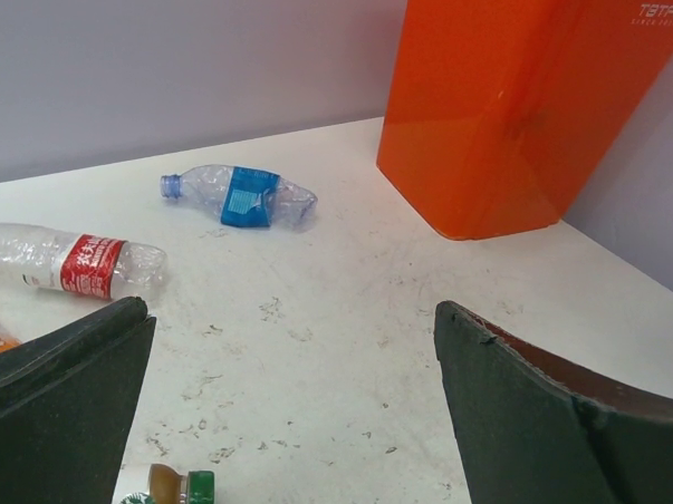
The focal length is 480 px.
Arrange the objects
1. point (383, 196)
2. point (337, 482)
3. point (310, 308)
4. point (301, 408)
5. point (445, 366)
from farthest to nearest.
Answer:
point (383, 196) > point (310, 308) > point (301, 408) > point (337, 482) > point (445, 366)

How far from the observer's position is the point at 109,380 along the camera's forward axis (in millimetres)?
115

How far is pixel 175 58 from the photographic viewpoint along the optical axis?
2.165ft

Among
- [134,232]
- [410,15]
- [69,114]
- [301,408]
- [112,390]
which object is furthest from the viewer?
[410,15]

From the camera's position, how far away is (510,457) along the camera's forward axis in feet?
0.313

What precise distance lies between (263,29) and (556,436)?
0.748m

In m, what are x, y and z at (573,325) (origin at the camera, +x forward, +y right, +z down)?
(0.602, 0.287, 0.089)

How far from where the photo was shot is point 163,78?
2.188 ft

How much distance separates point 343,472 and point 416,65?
52.5cm

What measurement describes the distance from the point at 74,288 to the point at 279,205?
0.274 metres

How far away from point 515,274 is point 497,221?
8.2 centimetres

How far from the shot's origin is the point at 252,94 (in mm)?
775

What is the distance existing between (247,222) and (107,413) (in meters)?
0.519

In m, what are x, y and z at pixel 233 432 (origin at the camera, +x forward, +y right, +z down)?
(0.411, -0.089, 0.156)

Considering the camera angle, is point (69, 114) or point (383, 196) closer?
point (69, 114)

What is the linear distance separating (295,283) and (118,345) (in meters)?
0.446

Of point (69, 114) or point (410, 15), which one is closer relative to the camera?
point (69, 114)

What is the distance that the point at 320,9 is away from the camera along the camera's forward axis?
29.75 inches

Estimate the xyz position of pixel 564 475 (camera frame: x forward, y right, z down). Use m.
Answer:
(0.076, 0.035, 0.034)

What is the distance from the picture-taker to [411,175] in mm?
726

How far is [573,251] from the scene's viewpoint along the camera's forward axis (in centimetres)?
72.5

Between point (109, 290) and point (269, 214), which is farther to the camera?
point (269, 214)

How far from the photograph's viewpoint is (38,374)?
84 mm
